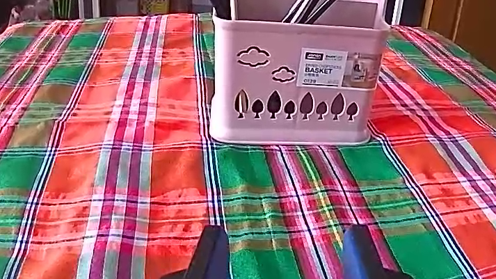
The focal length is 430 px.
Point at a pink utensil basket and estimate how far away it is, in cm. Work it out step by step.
Pixel: (288, 83)
Edges: (215, 53), (380, 62)
Apparent span = sqrt((380 - 215)^2 + (62 - 53)^2) = 165 px
Physical span ≈ 13.8 cm
Distance = focal length * physical span / apparent span = 430 * 13.8 / 165 = 36.0 cm
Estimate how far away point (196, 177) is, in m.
0.322
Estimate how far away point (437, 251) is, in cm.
27.9
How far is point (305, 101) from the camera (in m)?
0.370
